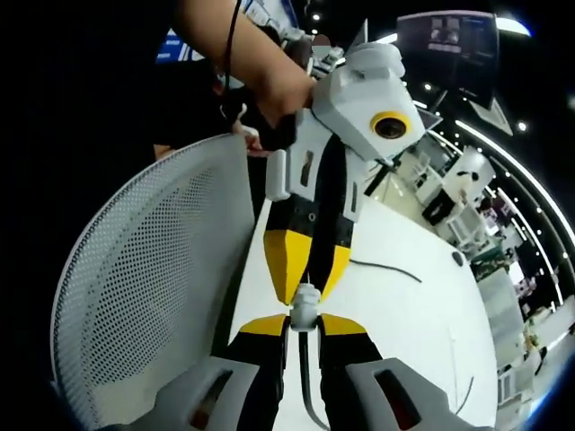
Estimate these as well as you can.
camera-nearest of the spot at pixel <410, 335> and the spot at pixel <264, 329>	spot at pixel <264, 329>
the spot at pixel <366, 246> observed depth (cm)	44.0
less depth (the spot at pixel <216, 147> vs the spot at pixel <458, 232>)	spot at pixel <216, 147>
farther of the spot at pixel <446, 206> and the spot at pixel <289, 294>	spot at pixel <446, 206>
